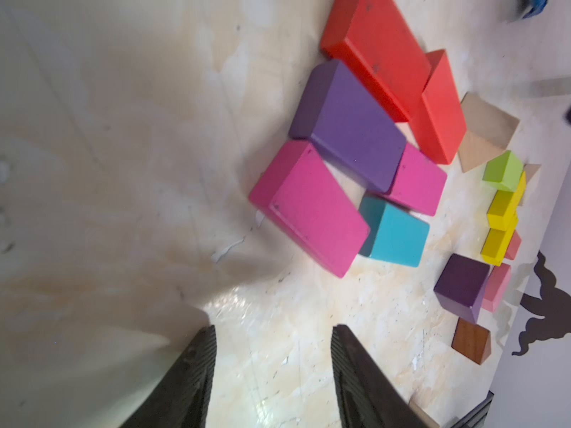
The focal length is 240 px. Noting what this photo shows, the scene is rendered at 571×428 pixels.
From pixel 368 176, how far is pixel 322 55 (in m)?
0.053

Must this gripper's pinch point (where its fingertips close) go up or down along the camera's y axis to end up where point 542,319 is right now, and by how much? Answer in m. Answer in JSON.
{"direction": "down", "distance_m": 0.182}

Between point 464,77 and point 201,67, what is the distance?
0.652 ft

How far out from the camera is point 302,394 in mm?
147

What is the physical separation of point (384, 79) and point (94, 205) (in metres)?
0.115

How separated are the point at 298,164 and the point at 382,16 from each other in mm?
65

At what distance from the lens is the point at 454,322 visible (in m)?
0.304

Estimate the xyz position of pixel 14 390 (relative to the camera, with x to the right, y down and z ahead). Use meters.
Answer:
(-0.075, 0.046, 0.063)

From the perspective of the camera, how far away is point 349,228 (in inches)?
4.41

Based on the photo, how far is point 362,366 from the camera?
75 millimetres

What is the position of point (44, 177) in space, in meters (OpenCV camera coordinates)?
(-0.061, -0.009, 0.056)

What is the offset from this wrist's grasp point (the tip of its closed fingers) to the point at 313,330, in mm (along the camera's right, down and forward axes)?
(22, 14, 42)

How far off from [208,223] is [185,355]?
0.041m

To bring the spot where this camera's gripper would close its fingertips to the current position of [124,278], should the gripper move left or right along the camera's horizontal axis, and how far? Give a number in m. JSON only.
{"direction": "left", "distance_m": 0.045}

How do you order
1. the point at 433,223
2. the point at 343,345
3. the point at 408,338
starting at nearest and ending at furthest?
the point at 343,345
the point at 433,223
the point at 408,338

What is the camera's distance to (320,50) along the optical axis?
9.6cm

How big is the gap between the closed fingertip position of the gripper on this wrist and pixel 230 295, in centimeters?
2.3

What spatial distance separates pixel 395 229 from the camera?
0.138 m

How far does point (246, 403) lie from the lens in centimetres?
11.9

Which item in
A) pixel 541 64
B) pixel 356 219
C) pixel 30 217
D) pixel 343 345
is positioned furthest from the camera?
pixel 541 64

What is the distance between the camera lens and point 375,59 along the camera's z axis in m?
0.097

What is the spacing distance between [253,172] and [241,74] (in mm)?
32

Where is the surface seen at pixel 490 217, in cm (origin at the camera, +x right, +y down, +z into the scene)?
(23.2, 0.4, 28.8)

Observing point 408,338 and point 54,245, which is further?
point 408,338

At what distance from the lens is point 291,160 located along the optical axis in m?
0.087

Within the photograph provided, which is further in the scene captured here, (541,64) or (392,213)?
(541,64)

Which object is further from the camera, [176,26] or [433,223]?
[433,223]
